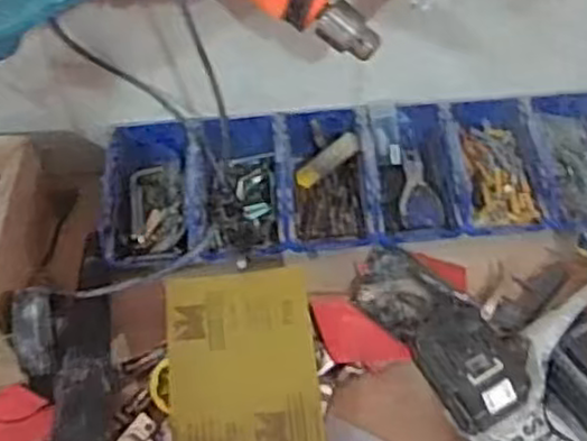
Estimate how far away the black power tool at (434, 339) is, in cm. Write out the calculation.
Edges: (377, 247), (514, 413)
Real size across the line of sight ≈ 22.7 cm
Apparent size = √((514 - 377)² + (413 - 247)²) = 215 px
Focal length ≈ 780 px
Distance = focal length · real size / apparent size = 780 · 22.7 / 215 = 82.4 cm
